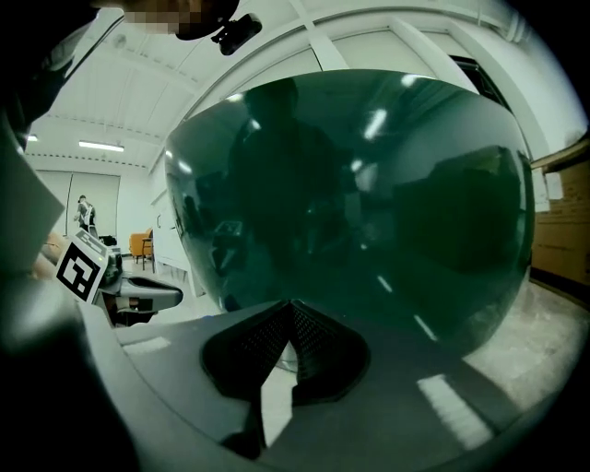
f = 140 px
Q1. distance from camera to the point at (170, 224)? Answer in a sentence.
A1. Looking through the camera, the point at (170, 224) is about 766 mm away.

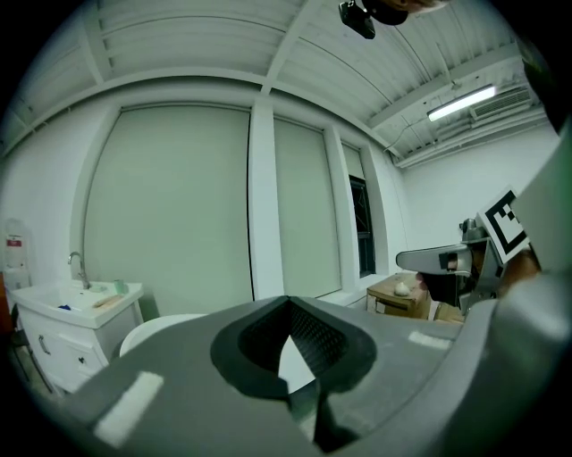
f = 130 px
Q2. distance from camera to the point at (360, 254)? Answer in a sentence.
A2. Looking through the camera, the point at (360, 254) is about 1864 mm away.

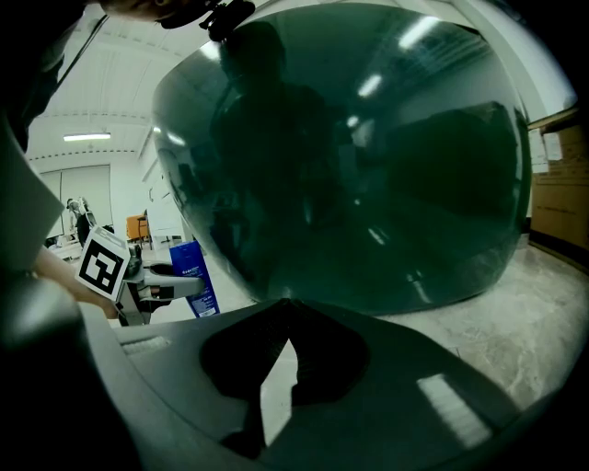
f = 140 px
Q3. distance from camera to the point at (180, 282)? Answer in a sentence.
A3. Looking through the camera, the point at (180, 282) is about 161 mm away.

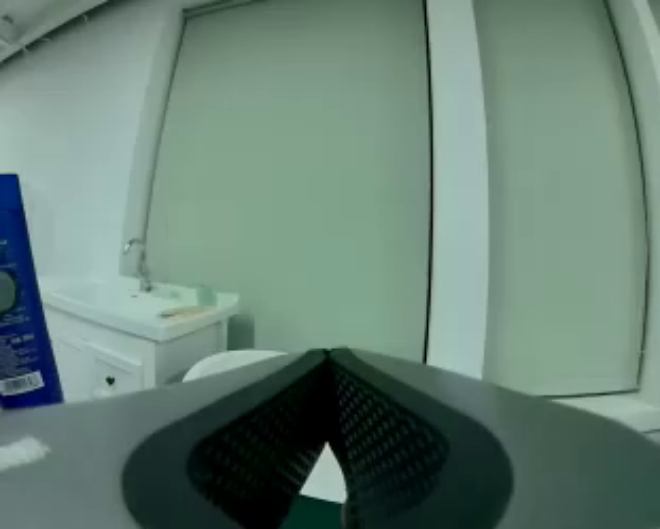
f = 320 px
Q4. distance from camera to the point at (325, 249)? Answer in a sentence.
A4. Looking through the camera, the point at (325, 249) is about 1419 mm away.

